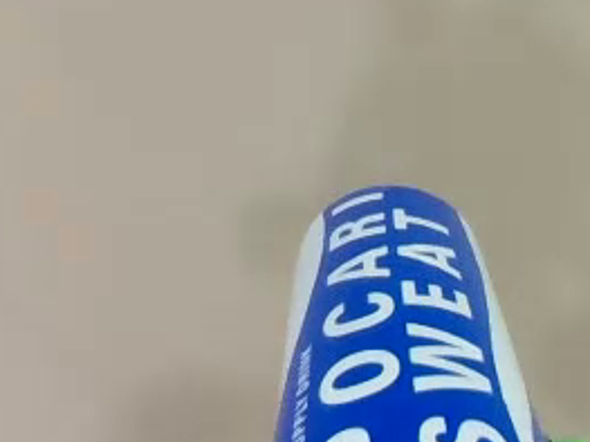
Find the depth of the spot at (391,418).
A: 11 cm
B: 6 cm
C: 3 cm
A
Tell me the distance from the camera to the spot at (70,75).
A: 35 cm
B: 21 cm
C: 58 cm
A
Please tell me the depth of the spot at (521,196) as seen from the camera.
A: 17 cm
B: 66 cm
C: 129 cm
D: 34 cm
D
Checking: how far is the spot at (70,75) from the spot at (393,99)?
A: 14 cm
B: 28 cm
A
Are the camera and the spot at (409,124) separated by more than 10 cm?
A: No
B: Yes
B
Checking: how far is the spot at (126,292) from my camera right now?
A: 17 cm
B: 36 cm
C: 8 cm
B
